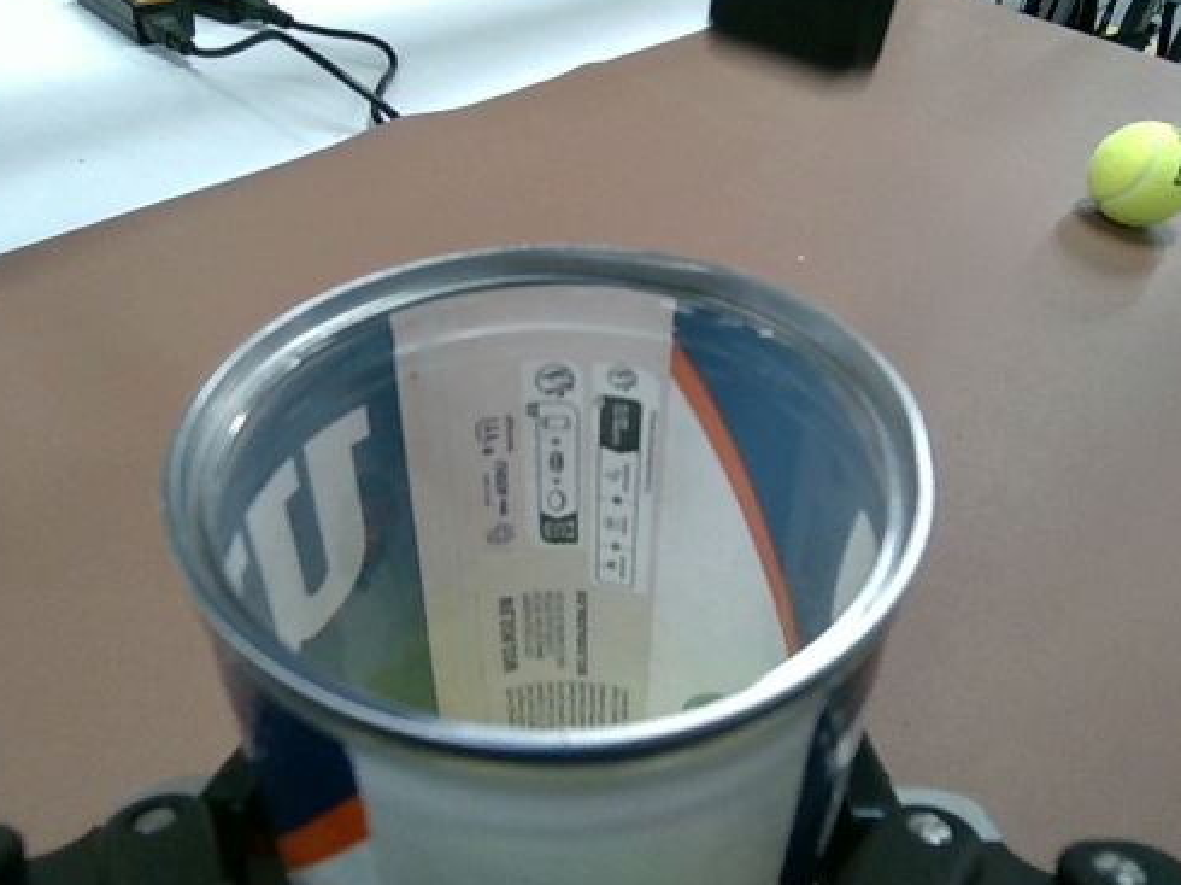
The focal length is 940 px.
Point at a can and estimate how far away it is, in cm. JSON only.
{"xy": [550, 529], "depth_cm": 17.5}
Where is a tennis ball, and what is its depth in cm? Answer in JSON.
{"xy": [1143, 172], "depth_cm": 59.8}
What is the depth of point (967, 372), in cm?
47.9
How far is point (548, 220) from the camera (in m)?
0.544
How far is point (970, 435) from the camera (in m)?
0.439
